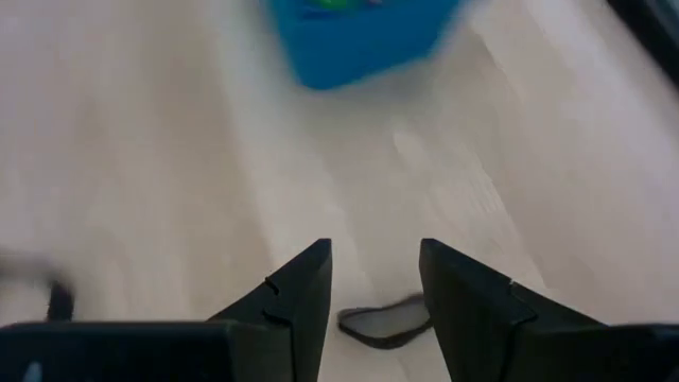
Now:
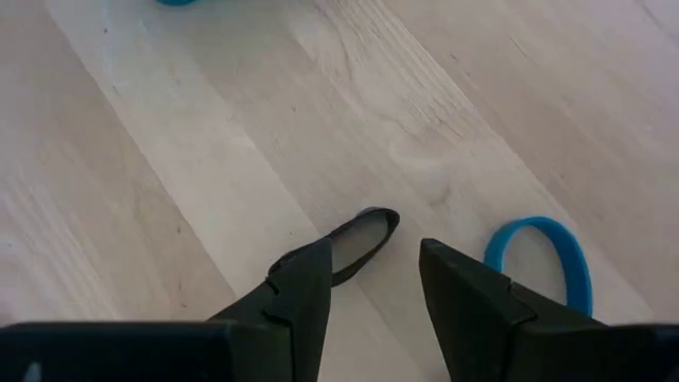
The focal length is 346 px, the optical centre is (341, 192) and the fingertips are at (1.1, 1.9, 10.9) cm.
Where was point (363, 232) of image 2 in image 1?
[410, 311]
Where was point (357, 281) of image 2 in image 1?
[398, 356]
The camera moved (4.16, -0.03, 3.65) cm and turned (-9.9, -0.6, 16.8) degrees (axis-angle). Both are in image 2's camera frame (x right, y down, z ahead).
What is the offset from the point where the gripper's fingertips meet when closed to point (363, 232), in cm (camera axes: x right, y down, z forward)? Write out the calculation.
In image 1: (410, 311)
Lens distortion: small
Without the rotation = (410, 311) rotated by (9.9, 0.6, -16.8) degrees = (433, 224)
Parallax in x = 433 - 363 = 70 px
Pixels from centre = 433 - 341 = 92 px
Depth = (focal length × move right - pixels from centre × move ahead) / parallax = (346 × 4.16 - 92 × 3.65) / 70 = (1439.36 - 335.8) / 70 = 1103.56 / 70 = 15.8 cm
Right of the camera = (x - centre x) × depth / focal length = (363 - 341) × 15.8 / 346 = 1.0 cm
Down from the camera = (y - centre y) × depth / focal length = (232 - 192) × 15.8 / 346 = 1.8 cm
From the fingertips = (right, down, depth) - fingertips = (1.0, 1.8, 15.8) - (1.1, 1.9, 10.9) = (-0.1, -0.1, 4.9) cm
Between the fingers? no
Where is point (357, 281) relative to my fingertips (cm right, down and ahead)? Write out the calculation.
In image 1: (398, 356)
Lens distortion: small
Without the rotation = (398, 356) rotated by (9.9, 0.6, -16.8) degrees = (432, 267)
Parallax in x = 432 - 357 = 75 px
Pixels from centre = 432 - 341 = 91 px
Depth = (focal length × move right - pixels from centre × move ahead) / parallax = (346 × 4.16 - 91 × 3.65) / 75 = (1439.36 - 332.15) / 75 = 1107.21 / 75 = 14.8 cm
Right of the camera = (x - centre x) × depth / focal length = (357 - 341) × 14.8 / 346 = 0.7 cm
Down from the camera = (y - centre y) × depth / focal length = (281 - 192) × 14.8 / 346 = 3.8 cm
From the fingertips = (right, down, depth) - fingertips = (0.7, 3.8, 14.8) - (1.1, 1.9, 10.9) = (-0.4, 1.9, 3.9) cm
Between the fingers? no
